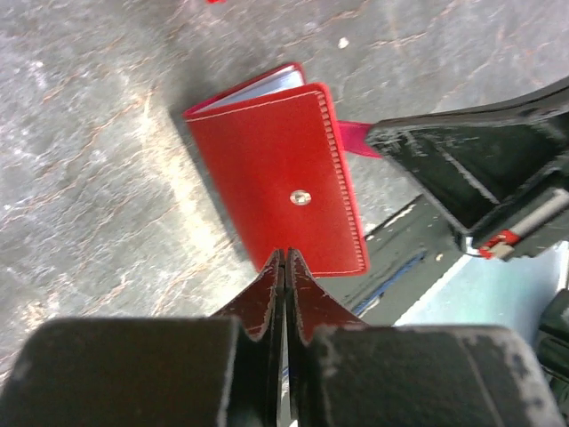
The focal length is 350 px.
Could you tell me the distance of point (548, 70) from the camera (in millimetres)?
442

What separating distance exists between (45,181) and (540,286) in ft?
2.524

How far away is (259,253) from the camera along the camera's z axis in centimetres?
21.2

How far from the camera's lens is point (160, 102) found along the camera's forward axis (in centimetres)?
17.2

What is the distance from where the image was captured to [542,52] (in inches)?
16.53

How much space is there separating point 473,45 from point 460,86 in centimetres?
3.9

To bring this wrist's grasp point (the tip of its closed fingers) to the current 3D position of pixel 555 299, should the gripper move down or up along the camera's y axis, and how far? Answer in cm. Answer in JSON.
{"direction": "down", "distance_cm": 15.1}

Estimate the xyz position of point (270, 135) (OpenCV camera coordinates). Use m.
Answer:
(-0.009, -0.036, 0.159)

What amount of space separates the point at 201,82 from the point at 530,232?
0.585 ft

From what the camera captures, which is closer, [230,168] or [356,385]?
[356,385]

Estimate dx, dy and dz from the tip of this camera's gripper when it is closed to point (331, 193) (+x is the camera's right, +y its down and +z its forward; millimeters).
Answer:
(22, -30, 18)

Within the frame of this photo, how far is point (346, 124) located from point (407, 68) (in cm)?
10.6

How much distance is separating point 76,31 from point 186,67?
0.048 m

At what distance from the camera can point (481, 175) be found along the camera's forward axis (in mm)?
181

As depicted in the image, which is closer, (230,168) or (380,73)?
(230,168)

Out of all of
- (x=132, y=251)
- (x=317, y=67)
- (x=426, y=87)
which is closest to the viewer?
(x=132, y=251)

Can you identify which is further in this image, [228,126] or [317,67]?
[317,67]

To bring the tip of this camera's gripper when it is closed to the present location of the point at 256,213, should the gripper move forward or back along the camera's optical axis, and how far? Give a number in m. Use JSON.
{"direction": "forward", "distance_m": 0.043}

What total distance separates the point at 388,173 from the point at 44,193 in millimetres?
241

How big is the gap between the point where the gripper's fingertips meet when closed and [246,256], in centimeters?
8.3

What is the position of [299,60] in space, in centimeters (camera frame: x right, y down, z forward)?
(0.6, -9.5, 21.4)

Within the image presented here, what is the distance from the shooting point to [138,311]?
192mm

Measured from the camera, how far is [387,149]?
201 mm

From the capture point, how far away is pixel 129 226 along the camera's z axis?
0.178 meters

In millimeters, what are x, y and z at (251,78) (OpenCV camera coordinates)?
(-22, -77, 198)

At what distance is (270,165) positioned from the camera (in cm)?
16.9

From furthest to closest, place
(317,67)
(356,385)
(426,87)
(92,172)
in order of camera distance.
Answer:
(426,87) → (317,67) → (92,172) → (356,385)
